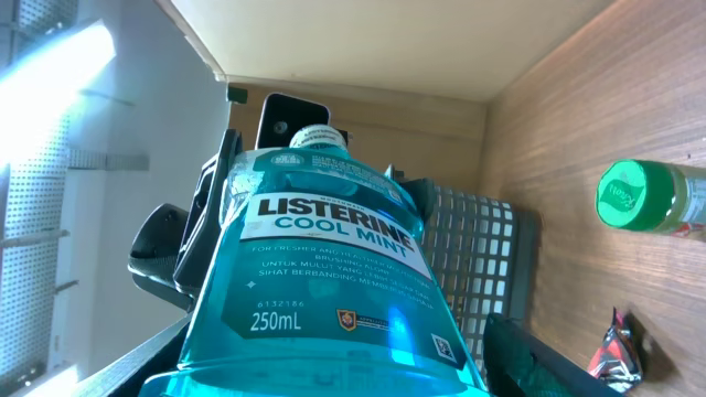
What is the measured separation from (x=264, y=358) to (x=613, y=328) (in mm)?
498

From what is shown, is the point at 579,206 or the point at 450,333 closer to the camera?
the point at 450,333

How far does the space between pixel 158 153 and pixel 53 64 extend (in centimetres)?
76.0

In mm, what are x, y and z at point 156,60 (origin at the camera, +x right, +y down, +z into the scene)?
(-1237, -882, 2272)

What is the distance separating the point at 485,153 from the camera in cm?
100.6

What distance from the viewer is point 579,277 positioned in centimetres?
50.8

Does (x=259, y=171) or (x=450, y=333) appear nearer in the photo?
(x=450, y=333)

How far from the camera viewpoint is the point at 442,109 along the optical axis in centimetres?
107.1

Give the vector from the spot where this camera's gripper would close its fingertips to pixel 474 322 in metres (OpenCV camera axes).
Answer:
(0.228, 0.192, 0.554)

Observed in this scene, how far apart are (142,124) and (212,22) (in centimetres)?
182.0

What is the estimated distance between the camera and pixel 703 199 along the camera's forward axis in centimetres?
30.1

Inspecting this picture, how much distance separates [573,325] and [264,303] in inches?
22.59

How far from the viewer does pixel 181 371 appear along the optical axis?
0.062 meters

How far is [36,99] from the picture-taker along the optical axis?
160.1 centimetres

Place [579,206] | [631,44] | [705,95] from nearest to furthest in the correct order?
[705,95]
[631,44]
[579,206]

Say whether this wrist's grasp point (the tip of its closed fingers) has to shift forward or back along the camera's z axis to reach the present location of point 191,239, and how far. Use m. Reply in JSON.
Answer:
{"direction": "forward", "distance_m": 0.057}

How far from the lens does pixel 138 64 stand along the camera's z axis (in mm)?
2279

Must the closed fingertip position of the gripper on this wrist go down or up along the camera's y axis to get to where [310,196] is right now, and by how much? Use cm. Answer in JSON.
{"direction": "up", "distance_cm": 3.5}

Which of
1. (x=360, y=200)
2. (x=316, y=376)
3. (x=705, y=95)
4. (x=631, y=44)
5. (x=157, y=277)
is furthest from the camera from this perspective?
(x=631, y=44)

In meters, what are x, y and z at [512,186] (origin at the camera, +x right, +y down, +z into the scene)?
(0.361, -0.024, 0.790)

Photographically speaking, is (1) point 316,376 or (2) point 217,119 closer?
(1) point 316,376

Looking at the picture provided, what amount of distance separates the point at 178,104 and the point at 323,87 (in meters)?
1.567

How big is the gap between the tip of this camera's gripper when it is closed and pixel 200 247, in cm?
8.4

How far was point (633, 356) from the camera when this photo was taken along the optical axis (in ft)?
1.248

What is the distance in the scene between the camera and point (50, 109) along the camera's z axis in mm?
1715

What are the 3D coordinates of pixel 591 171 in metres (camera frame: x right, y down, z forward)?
(0.352, -0.038, 0.515)

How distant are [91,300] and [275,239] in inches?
116.48
